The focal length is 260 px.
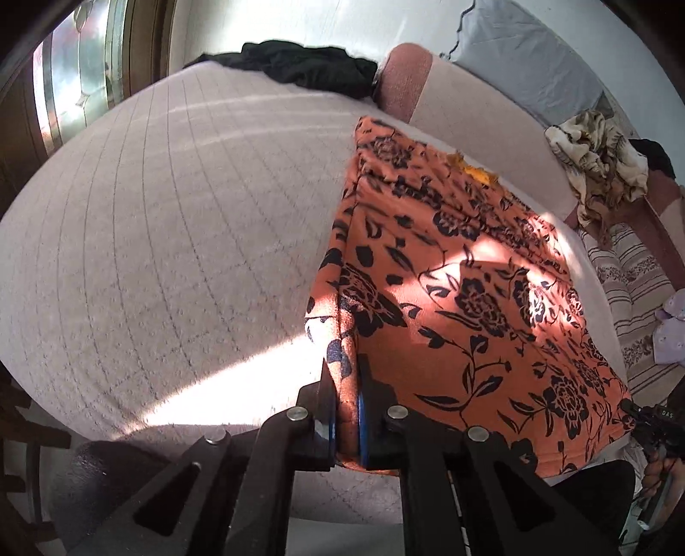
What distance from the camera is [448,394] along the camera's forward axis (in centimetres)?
17.6

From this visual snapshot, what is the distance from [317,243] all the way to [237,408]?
14.3 cm

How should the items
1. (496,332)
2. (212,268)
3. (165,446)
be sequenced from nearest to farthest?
(165,446) → (212,268) → (496,332)

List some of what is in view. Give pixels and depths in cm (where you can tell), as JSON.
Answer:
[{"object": "black garment", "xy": [299, 64]}, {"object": "orange floral garment", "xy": [463, 291], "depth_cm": 23.5}, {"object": "striped pillow", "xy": [634, 277]}, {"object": "crumpled patterned blanket", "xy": [599, 158]}, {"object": "quilted bed cover", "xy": [171, 240], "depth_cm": 17.3}, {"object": "pink bolster", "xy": [406, 81], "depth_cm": 46.7}]

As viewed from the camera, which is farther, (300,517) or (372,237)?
(372,237)

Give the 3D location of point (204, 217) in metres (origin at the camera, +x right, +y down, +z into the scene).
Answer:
(-0.116, -0.065, 0.195)

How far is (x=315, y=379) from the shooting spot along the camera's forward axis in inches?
6.34

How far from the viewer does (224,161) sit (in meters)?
0.242

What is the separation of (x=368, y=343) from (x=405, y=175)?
0.228 metres

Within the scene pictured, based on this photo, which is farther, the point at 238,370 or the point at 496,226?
the point at 496,226

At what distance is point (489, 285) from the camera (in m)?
0.251

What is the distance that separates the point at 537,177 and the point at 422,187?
1.895 ft

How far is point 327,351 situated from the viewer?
12.2 cm

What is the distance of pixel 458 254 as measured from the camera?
254mm

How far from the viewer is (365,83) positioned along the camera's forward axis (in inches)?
17.21

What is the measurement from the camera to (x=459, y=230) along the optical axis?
0.270 m

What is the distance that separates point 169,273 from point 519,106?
92.9 centimetres

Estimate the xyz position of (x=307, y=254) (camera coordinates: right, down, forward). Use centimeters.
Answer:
(-2.8, -3.2, 20.9)
